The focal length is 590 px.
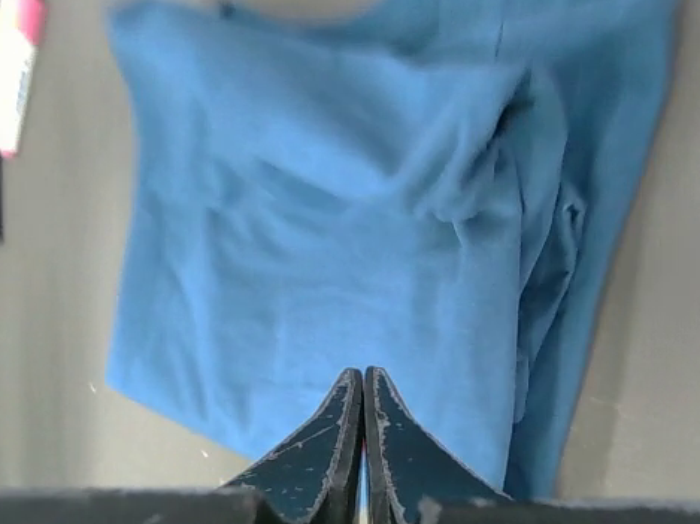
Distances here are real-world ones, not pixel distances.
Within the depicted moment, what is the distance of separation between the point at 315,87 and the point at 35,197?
12.66 inches

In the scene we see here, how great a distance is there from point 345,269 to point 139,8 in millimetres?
143

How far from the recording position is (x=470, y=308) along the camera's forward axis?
198 millimetres

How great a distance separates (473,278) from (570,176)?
4.9 centimetres

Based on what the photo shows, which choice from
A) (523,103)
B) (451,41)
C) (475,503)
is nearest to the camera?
(475,503)

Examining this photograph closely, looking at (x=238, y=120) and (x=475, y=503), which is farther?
(x=238, y=120)

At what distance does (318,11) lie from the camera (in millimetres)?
274

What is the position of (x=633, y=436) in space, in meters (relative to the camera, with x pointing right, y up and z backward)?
(0.104, -0.064, -0.205)

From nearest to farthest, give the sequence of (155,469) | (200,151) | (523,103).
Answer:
(523,103)
(200,151)
(155,469)

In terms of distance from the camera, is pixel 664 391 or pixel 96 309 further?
pixel 96 309

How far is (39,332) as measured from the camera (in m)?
0.480

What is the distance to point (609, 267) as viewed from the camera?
20.4 centimetres

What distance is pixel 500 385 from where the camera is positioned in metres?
0.194

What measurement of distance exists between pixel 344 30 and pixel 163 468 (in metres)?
0.302

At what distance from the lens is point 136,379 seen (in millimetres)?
306

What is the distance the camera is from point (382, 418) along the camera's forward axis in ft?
0.344

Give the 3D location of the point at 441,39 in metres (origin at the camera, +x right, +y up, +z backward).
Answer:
(0.035, 0.085, -0.227)

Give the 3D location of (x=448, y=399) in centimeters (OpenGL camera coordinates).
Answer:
(3.5, -4.8, -20.1)

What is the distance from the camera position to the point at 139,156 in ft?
0.982

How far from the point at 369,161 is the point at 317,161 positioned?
0.068 ft

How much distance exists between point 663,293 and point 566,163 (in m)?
0.056

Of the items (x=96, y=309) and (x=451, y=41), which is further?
(x=96, y=309)

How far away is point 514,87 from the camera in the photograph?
0.627ft
